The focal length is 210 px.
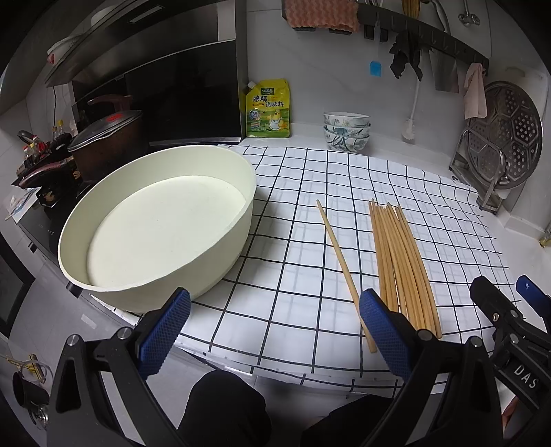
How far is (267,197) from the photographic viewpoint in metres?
0.34

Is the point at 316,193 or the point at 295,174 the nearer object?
the point at 316,193

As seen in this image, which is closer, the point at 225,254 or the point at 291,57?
the point at 225,254

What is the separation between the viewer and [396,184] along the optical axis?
1.255 ft

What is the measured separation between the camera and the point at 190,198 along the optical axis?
11.92 inches

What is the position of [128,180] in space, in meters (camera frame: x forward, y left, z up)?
(0.303, 0.264, 0.091)

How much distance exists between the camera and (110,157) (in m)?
0.29

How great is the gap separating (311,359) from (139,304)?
16.0 cm

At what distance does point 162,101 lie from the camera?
1.597 feet

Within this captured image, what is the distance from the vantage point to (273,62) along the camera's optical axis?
44.0cm

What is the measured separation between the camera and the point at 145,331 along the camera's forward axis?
6.6 cm

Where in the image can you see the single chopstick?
(345, 272)

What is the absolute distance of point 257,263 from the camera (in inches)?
9.70

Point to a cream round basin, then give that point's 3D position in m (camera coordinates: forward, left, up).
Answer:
(238, 224), at (0.185, 0.033, 0.006)

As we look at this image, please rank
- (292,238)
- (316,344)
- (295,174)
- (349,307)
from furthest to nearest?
(295,174)
(292,238)
(349,307)
(316,344)

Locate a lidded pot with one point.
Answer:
(103, 137)

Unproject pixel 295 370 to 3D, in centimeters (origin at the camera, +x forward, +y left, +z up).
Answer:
(15.3, -1.7, -12.0)

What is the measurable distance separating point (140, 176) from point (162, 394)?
882mm

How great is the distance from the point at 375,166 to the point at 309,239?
27.0 cm

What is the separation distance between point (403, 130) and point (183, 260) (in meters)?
0.62
